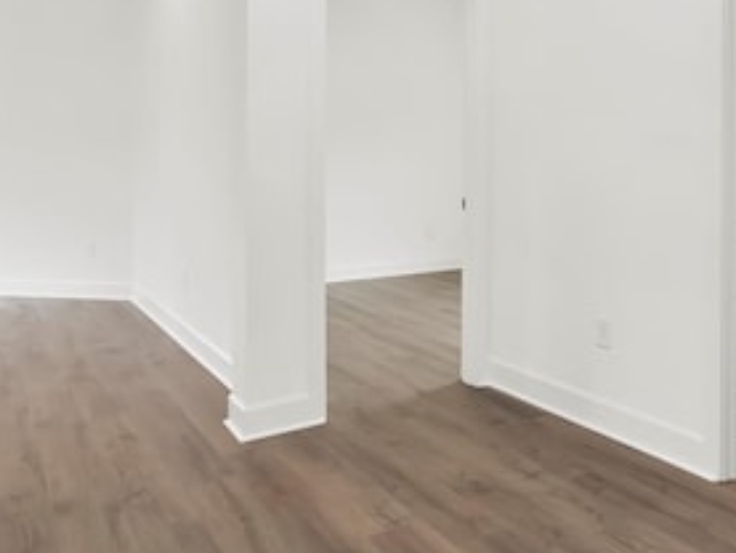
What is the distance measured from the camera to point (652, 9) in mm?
2492

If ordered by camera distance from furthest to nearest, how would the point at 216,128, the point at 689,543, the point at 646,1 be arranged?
the point at 216,128 → the point at 646,1 → the point at 689,543

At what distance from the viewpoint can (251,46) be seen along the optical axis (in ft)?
9.71

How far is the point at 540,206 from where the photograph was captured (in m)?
3.26

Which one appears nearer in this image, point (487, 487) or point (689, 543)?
point (689, 543)

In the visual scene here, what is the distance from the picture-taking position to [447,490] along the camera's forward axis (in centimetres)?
263

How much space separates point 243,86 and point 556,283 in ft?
5.78

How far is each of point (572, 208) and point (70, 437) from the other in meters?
2.43

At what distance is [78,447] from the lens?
3273mm

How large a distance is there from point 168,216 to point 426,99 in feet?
10.8

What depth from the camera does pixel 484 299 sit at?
3.69 m

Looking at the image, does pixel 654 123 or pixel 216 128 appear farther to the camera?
pixel 216 128

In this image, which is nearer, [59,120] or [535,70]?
[535,70]

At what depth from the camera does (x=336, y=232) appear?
22.9 feet

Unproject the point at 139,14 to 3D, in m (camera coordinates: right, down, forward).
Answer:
(-1.83, -2.18, 5.73)

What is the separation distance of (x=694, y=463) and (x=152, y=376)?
114 inches

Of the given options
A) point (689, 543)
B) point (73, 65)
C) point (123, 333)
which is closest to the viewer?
point (689, 543)

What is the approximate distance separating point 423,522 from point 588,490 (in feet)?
2.04

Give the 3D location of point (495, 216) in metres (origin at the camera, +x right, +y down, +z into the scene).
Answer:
(0.71, -0.33, 3.60)

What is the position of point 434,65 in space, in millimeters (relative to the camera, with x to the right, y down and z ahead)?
(746, -2344, 7185)

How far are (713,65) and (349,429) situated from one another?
2213 mm

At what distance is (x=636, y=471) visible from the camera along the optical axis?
264cm

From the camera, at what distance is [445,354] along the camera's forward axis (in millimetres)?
4355
